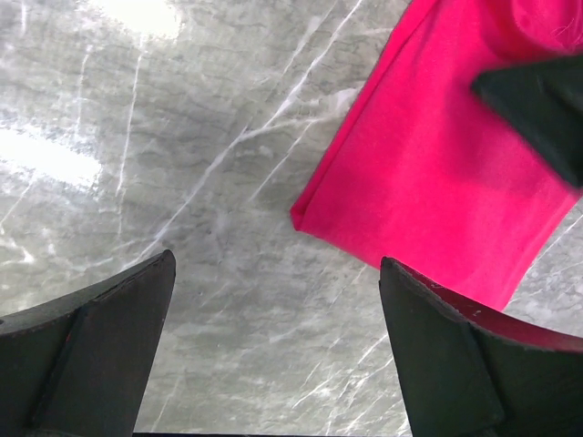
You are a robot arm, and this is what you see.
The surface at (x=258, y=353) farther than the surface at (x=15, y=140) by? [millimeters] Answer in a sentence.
Along the optical axis, the surface at (x=258, y=353) is offset behind the surface at (x=15, y=140) by 95 mm.
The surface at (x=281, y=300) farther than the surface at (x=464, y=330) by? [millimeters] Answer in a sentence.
Along the optical axis, the surface at (x=281, y=300) is offset behind the surface at (x=464, y=330) by 173 mm.
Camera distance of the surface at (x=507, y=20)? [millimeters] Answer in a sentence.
The distance between the lens and the surface at (x=507, y=20) is 215 mm.
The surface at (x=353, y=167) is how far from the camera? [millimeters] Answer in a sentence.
The z-distance from the camera to the surface at (x=353, y=167) is 225 mm.
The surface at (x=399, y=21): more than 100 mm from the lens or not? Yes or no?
Yes.
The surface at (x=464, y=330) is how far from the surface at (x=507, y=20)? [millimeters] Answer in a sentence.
A straight line from the surface at (x=507, y=20) to the surface at (x=464, y=330) would be 222 mm long.
